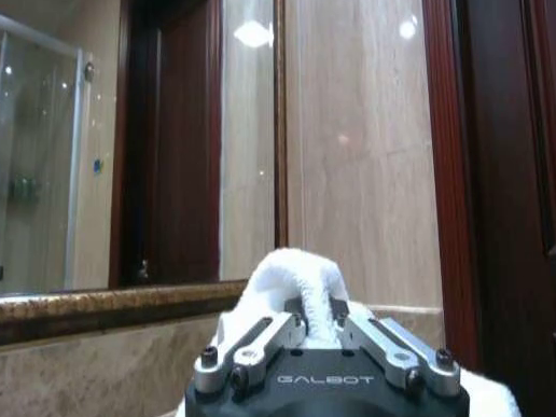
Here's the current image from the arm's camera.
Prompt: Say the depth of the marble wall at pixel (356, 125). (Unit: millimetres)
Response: 941

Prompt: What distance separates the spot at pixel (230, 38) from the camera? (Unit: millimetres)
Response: 1286

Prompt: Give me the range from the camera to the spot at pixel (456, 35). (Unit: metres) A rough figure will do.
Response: 0.76

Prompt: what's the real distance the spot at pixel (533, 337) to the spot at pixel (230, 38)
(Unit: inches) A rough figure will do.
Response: 45

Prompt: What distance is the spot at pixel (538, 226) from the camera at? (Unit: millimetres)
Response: 729

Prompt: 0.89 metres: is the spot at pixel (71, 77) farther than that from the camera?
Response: Yep

